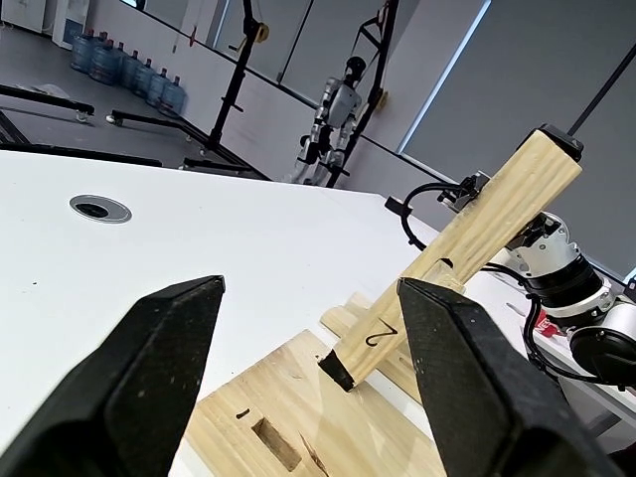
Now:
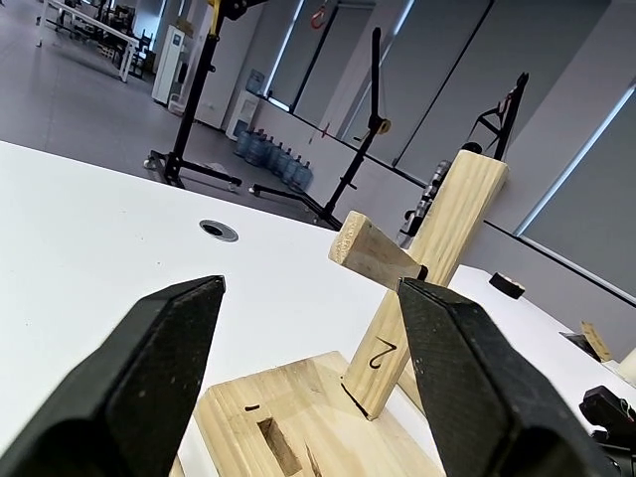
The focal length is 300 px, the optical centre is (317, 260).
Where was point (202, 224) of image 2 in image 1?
[74, 203]
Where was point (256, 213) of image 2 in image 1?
[141, 169]
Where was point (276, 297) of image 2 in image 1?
hidden
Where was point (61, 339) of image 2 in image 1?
out of view
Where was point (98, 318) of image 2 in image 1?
out of view
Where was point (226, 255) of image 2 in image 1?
[125, 243]
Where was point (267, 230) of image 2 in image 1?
[165, 193]
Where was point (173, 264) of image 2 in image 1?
[59, 276]
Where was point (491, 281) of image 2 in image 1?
[387, 205]
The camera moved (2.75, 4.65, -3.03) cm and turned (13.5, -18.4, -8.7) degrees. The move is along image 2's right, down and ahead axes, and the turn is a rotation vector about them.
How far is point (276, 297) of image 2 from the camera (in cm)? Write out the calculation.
In image 1: hidden, so can't triangulate
Estimated depth ≈ 36.6 cm
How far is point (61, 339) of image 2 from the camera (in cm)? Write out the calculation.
In image 1: out of view, so can't triangulate
Estimated depth ≈ 19.9 cm
